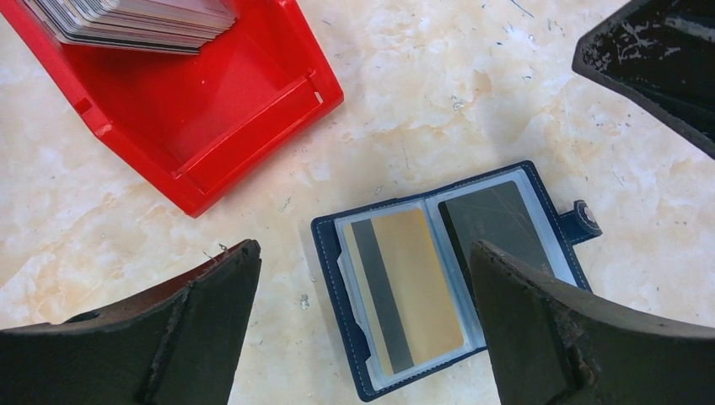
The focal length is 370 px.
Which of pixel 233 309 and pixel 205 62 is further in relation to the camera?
pixel 205 62

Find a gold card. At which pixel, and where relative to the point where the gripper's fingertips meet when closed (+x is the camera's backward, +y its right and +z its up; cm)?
(419, 287), offset (-6.2, 3.2, -3.0)

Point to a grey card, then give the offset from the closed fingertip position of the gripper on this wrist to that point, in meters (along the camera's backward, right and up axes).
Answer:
(493,221), offset (-0.079, 0.082, 0.007)

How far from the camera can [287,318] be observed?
8.83 inches

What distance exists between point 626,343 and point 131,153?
205mm

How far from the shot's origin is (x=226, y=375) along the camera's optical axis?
116 mm

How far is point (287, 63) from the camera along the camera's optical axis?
0.807 ft

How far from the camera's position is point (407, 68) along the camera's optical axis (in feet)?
0.884

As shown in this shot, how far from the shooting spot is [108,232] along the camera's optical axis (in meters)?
0.237

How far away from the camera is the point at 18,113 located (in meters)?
0.258

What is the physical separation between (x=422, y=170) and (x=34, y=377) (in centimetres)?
22.1

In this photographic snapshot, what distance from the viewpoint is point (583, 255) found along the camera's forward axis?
0.236 m

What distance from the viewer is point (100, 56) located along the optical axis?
25.0 centimetres

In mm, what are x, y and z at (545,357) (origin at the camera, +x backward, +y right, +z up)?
(-87, 44, -37)

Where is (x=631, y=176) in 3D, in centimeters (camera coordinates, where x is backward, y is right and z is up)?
(-25.0, 18.5, 1.8)

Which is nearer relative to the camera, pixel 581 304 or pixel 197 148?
pixel 581 304

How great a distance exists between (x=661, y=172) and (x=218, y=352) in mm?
296

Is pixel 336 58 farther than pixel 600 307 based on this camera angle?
Yes
